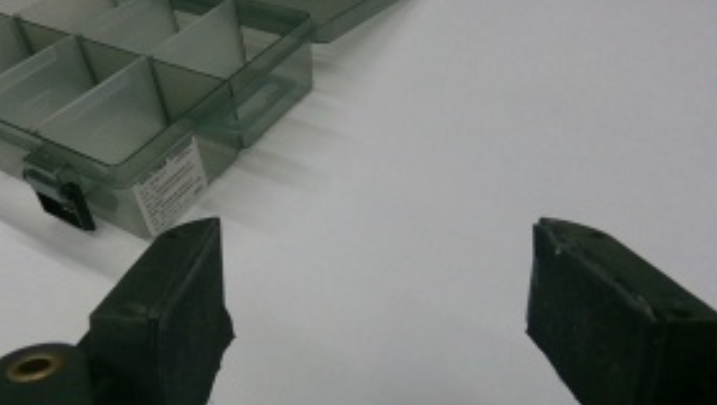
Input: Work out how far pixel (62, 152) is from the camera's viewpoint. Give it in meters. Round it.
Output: Close to 0.20 meters.
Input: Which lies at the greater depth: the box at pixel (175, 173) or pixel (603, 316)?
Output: the box at pixel (175, 173)
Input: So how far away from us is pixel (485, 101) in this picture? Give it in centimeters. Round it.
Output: Close to 28 centimeters.
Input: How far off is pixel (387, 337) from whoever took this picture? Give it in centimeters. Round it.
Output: Roughly 19 centimeters from the viewpoint.
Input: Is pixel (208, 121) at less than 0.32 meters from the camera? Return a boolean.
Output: true
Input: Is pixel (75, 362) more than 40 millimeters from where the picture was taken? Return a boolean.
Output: true
